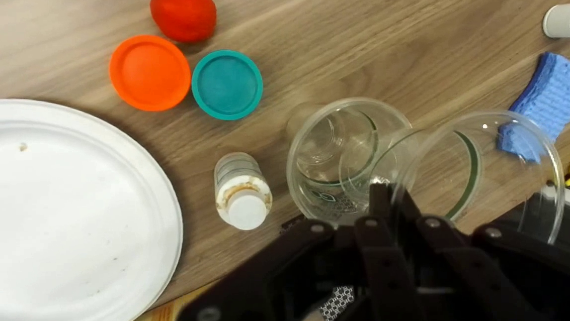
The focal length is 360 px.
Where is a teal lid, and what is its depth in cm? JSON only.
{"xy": [226, 76], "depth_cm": 26.8}
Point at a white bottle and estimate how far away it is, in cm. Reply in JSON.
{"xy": [241, 188], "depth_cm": 26.7}
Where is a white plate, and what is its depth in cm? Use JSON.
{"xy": [91, 227], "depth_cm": 31.7}
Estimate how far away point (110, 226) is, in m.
0.321
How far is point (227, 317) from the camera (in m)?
0.084
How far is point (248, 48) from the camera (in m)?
0.314
